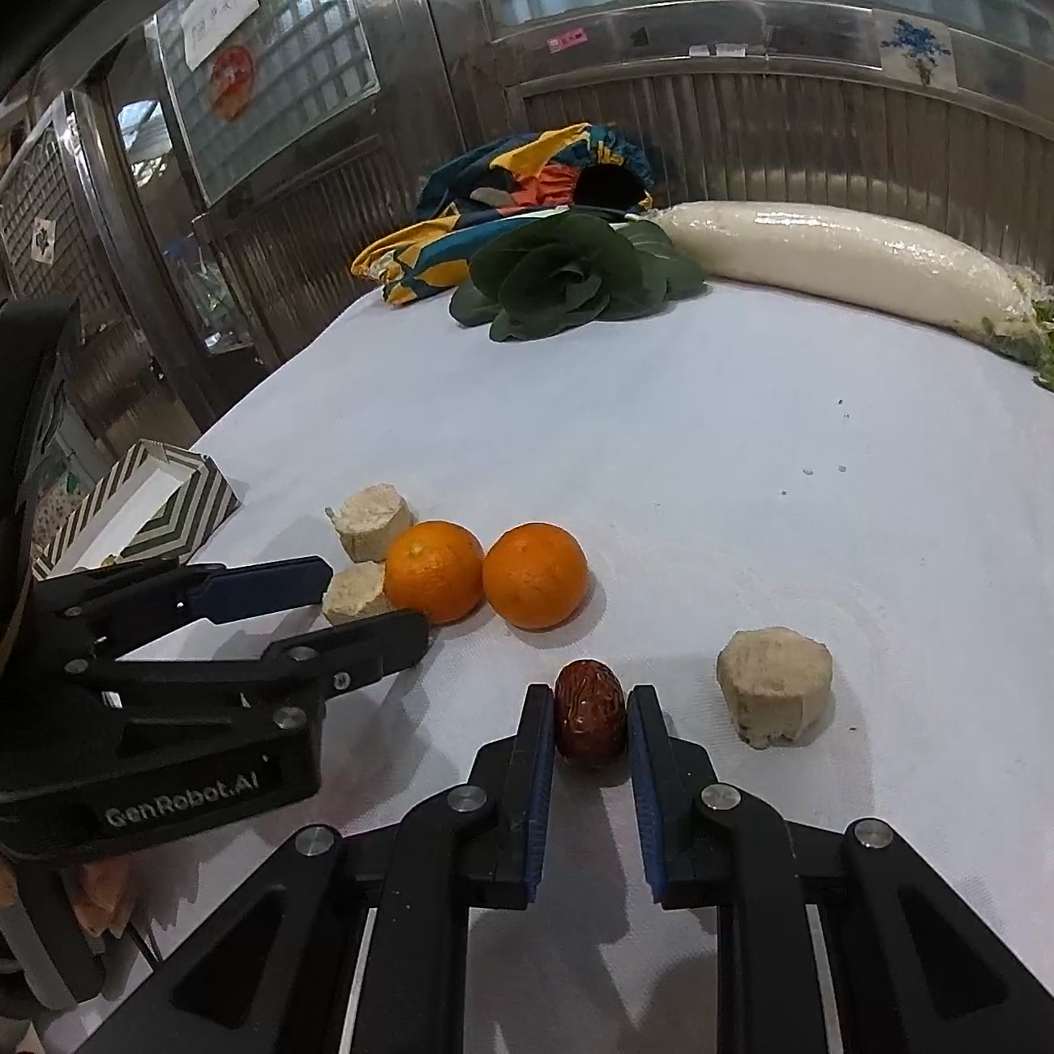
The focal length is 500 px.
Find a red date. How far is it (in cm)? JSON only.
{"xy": [587, 693], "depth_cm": 11.8}
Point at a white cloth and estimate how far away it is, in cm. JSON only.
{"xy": [1002, 558], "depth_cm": 13.3}
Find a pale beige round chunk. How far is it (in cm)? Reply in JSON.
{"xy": [772, 674], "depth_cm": 10.8}
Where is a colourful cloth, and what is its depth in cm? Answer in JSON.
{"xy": [511, 181], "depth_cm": 40.2}
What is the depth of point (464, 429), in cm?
23.7
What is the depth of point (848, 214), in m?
0.232
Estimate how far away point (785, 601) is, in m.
0.144
